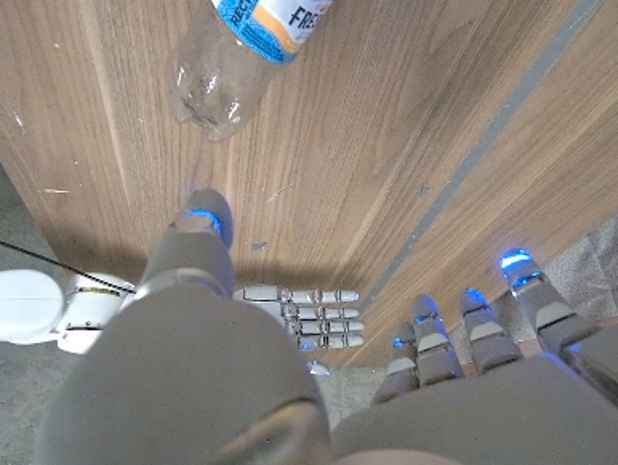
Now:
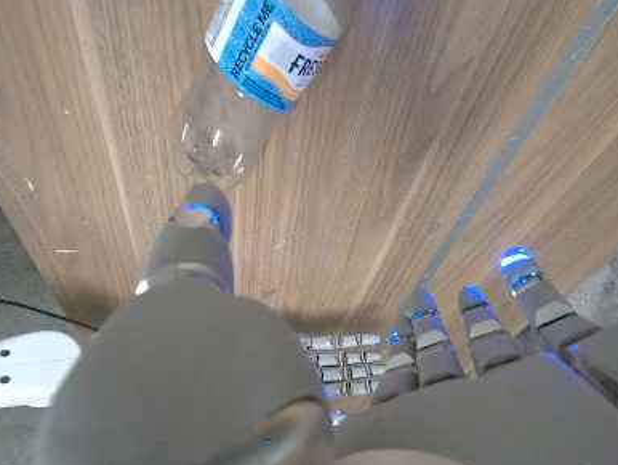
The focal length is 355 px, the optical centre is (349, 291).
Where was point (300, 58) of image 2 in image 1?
[300, 11]
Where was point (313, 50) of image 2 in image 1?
[314, 3]
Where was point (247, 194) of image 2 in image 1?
[241, 145]
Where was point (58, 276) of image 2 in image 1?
[47, 215]
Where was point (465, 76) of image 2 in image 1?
[464, 38]
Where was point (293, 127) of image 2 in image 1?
[290, 79]
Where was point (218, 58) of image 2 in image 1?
[218, 4]
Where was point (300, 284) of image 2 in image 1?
[290, 238]
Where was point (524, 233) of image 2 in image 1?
[510, 201]
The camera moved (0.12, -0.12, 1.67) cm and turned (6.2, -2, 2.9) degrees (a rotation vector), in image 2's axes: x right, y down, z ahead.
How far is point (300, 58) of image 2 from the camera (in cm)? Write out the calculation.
Same point in image 1: (300, 11)
Lens distortion: small, but non-square pixels can throw off triangulation
Depth by eye ≈ 20.6 cm
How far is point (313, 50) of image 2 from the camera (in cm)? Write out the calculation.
Same point in image 1: (314, 3)
Lens distortion: small, but non-square pixels can throw off triangulation
Depth by eye ≈ 20.6 cm
